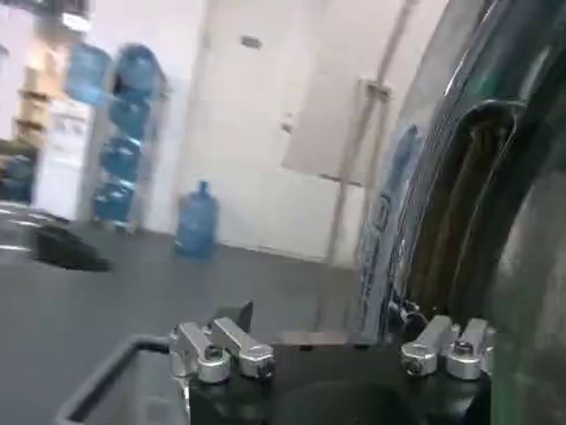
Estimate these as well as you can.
(1) How far do you reckon the spot at (21, 28) is from the spot at (103, 40)? Give it in meters.
Solution: Around 0.30 m.
(2) What is the depth value of the spot at (112, 155)? Give it in meters.
Solution: Around 1.74 m.
(3) What depth does the camera see the spot at (21, 28) at? Give it in meters.
Solution: Around 1.66 m.
(4) Tell me the distance from the viewpoint to the spot at (50, 154). Give it in meters.
Solution: Around 1.68 m.
(5) Please tell me the depth of the spot at (67, 153) as seen from the camera. Give it in meters.
Solution: Around 1.68 m.
(6) Find the distance between the spot at (118, 149) and the spot at (67, 153). Give it in meters.
Solution: Around 0.20 m.
(7) How far do you reckon the spot at (112, 155) is from the spot at (50, 154)? Give it in meters.
Solution: Around 0.24 m.
(8) Guess how far the spot at (103, 40) is from the lens. Give it in meters.
Solution: Around 1.80 m.
